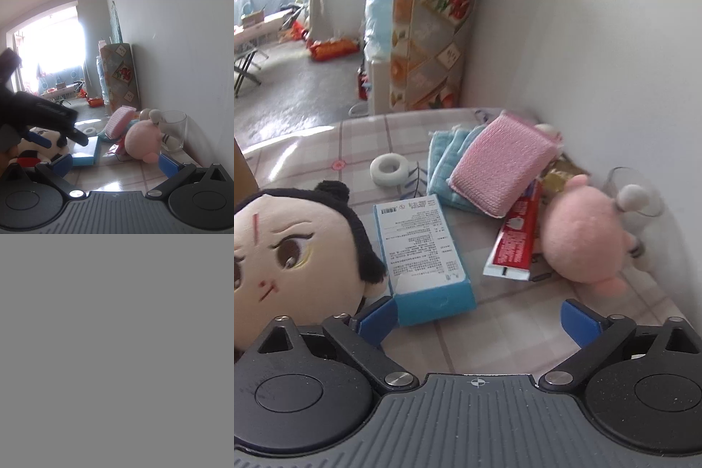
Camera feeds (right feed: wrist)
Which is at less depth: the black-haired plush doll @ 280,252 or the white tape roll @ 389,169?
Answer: the black-haired plush doll
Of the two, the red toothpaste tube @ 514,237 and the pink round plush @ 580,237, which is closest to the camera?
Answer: the pink round plush
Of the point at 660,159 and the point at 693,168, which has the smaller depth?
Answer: the point at 693,168
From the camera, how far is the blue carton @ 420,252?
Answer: 22.8 centimetres
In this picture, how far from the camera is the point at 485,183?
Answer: 25.4 centimetres
